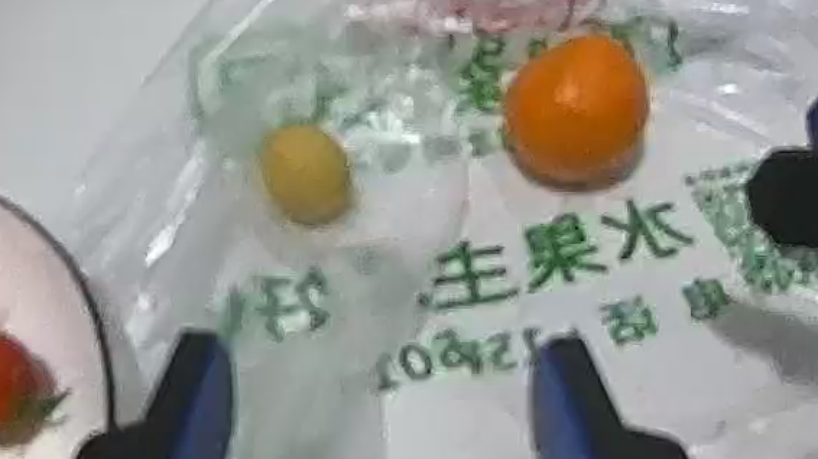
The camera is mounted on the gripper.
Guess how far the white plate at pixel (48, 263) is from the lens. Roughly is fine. About 200 millimeters
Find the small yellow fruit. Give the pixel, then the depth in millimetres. (304, 172), 233 millimeters
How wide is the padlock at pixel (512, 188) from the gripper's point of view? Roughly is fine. Not in the image
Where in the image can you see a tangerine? (578, 107)
